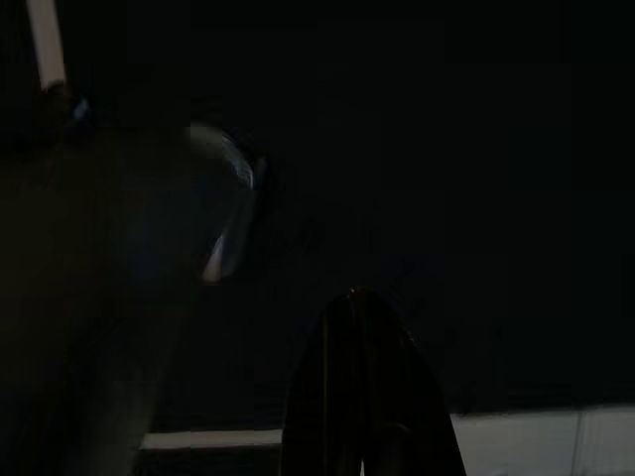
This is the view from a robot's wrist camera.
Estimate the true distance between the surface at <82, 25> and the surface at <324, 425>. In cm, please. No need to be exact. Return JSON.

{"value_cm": 72}

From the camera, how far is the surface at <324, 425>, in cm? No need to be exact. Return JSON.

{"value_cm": 7}

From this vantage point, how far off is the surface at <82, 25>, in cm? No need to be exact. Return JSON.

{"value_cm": 59}

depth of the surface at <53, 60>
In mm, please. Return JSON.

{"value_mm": 598}

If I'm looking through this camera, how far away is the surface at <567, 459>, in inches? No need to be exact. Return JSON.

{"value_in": 31}

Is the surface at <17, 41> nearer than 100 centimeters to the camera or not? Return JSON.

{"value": true}

